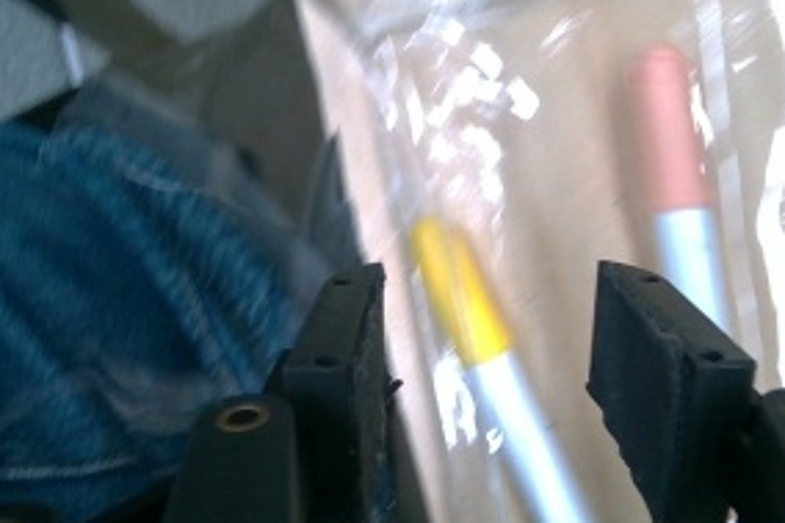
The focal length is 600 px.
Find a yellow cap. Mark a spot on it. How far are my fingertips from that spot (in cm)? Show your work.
Where the fingertips would meet: at (485, 303), depth ~ 11.2 cm
Yellow cap: at (454, 275), depth ~ 18.2 cm
Ahead = object depth - fingertip depth = 18.2 - 11.2 = 7.0 cm
Right of the fingertips ~ -0.4 cm
Down from the fingertips ~ -0.4 cm
Distance = sqrt(ahead**2 + right**2 + down**2) = sqrt(7.0**2 + (-0.4)**2 + (-0.4)**2) = 7.0 cm
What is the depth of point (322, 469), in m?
0.075
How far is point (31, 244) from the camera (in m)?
0.213
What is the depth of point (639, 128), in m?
0.180
